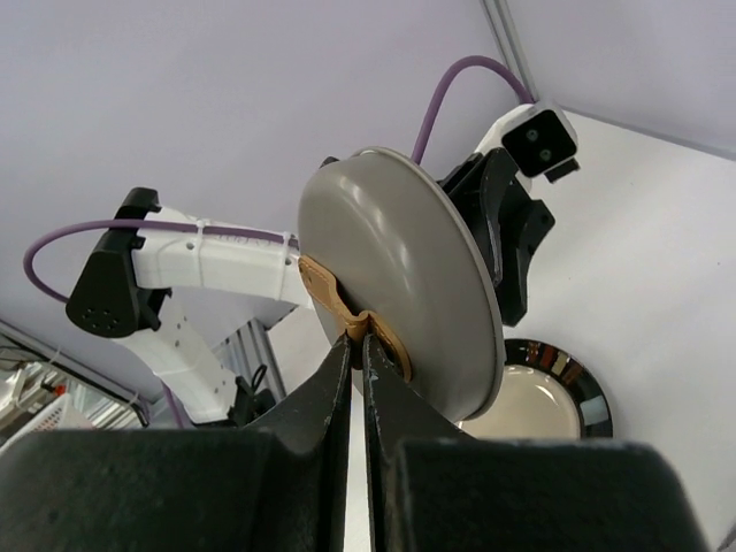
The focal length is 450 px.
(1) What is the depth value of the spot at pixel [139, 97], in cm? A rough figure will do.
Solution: 67 cm.
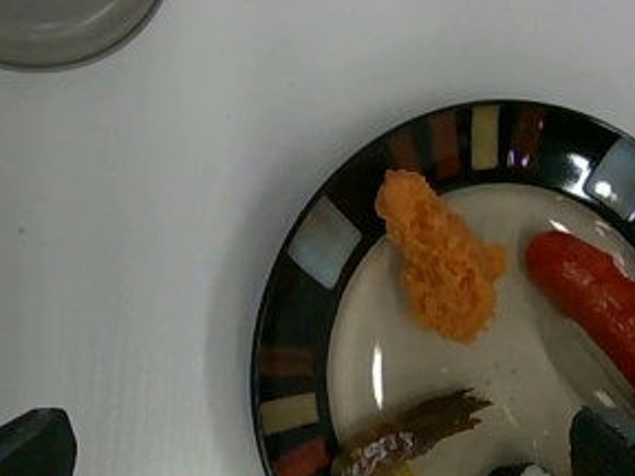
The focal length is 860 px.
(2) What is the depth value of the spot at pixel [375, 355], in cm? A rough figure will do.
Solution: 34 cm.
